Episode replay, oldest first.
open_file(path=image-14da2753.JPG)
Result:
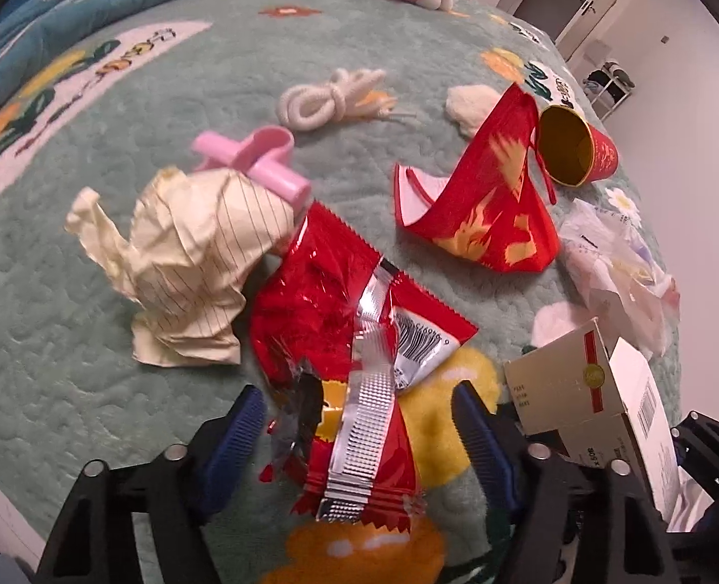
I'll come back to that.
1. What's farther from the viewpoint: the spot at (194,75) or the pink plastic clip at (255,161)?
the spot at (194,75)
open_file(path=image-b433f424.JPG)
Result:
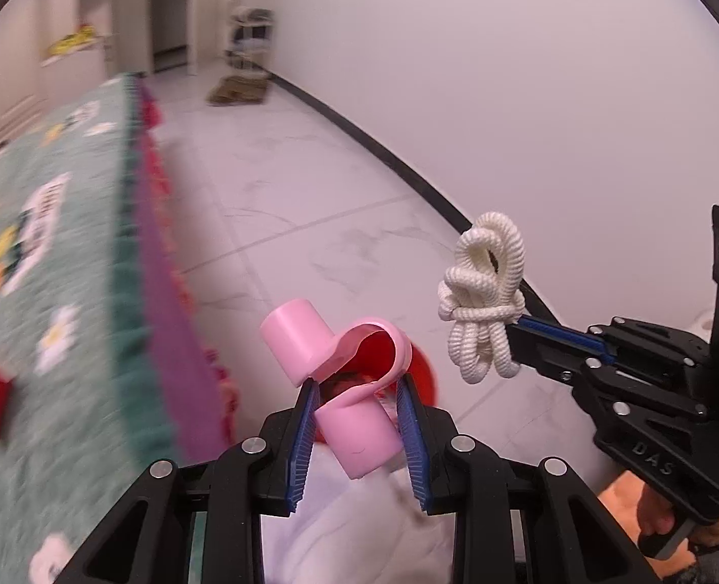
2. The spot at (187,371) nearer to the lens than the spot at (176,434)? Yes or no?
no
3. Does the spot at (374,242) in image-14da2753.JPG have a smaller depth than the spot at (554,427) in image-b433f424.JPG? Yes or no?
yes
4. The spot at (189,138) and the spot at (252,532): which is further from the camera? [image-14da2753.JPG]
the spot at (189,138)
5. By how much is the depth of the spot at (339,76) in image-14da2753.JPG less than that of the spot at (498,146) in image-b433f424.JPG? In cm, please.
73.5 centimeters
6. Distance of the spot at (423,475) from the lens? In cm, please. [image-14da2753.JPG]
12.1 centimeters
